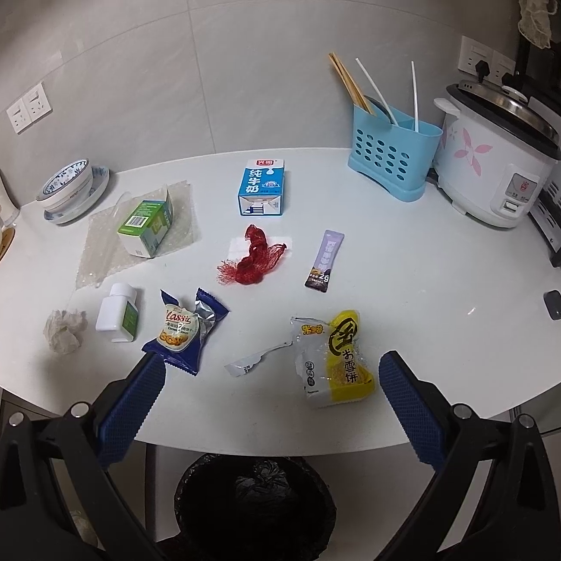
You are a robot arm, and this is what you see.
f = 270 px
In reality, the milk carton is 0.07 m wide.
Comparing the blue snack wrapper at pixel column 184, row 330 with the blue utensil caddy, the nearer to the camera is the blue snack wrapper.
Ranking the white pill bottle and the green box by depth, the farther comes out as the green box.
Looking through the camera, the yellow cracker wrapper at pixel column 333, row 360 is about 0.26 m away.
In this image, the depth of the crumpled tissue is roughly 0.28 m.
